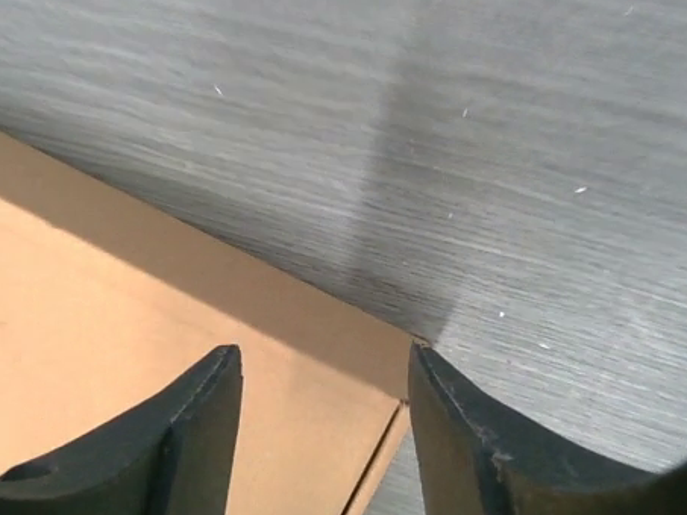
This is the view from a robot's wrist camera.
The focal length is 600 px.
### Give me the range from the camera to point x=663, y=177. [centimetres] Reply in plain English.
Maybe 22 centimetres.

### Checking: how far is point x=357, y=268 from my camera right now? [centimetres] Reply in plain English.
About 26 centimetres.

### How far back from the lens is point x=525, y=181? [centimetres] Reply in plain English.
Around 23 centimetres.

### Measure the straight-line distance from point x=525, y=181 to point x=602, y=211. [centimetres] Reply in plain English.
Roughly 3 centimetres in a straight line.

